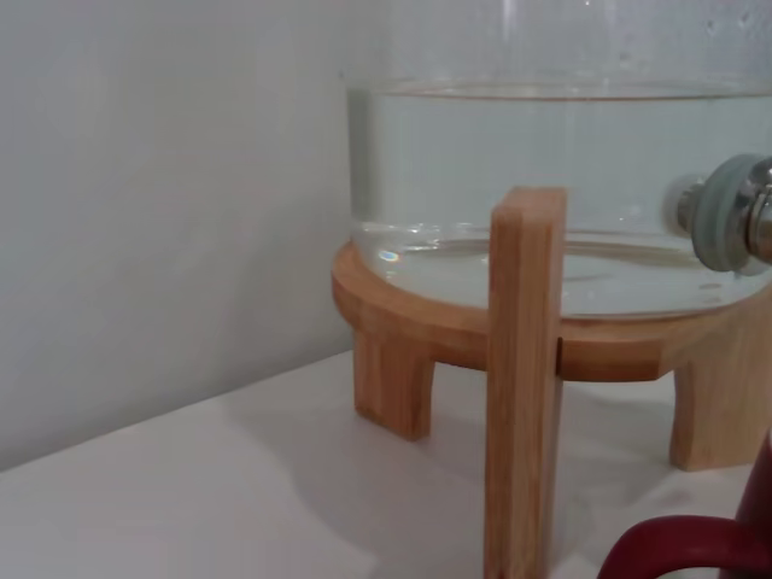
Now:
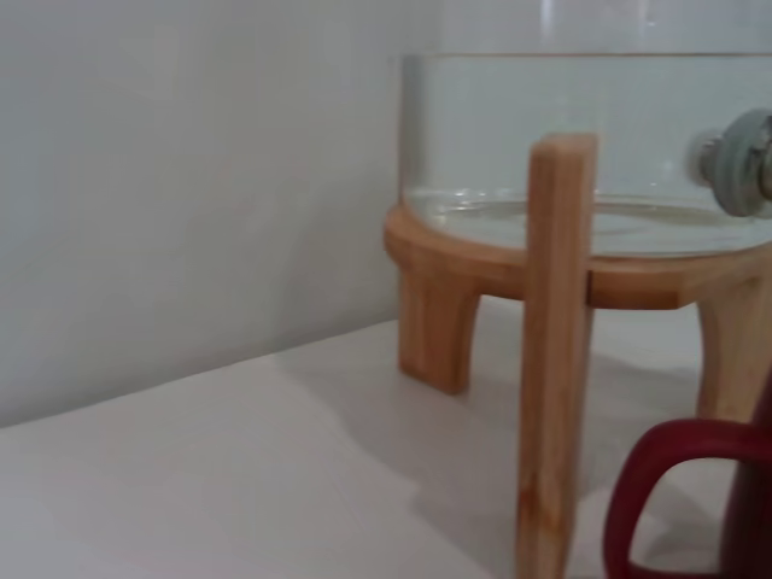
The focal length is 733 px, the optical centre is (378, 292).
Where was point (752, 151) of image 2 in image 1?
[736, 202]
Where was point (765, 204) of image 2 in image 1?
[750, 260]
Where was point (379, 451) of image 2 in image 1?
[333, 515]
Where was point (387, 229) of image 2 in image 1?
[336, 280]
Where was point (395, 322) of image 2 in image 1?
[351, 352]
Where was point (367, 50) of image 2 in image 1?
[312, 65]
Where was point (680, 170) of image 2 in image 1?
[657, 215]
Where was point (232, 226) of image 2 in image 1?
[168, 260]
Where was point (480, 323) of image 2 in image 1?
hidden
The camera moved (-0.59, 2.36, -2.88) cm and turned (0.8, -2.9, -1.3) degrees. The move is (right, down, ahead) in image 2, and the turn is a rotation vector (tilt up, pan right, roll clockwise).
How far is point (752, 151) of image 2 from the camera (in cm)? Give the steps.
Match in image 1: (736, 202)
Lens distortion: small
With the camera's turn undone = (736, 202) rotated by (-0.8, 2.9, 1.3) degrees = (784, 219)
Parallax in y = 219 − 151 = 68 px
Pixels from centre = 219 − 292 = -73 px
Depth = (focal length × move down − pixels from centre × move ahead) / parallax = (733 × 2.36 − (-73) × (-2.88)) / 68 = (1729.88 − 210.24) / 68 = 1519.64 / 68 = 22.3 cm
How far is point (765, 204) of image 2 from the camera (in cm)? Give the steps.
Match in image 1: (750, 260)
Lens distortion: small
With the camera's turn undone = (750, 260) rotated by (-0.8, 2.9, 1.3) degrees = (798, 279)
Parallax in y = 279 − 204 = 75 px
Pixels from centre = 279 − 292 = -13 px
Depth = (focal length × move down − pixels from centre × move ahead) / parallax = (733 × 2.36 − (-13) × (-2.88)) / 75 = (1729.88 − 37.44) / 75 = 1692.44 / 75 = 22.6 cm
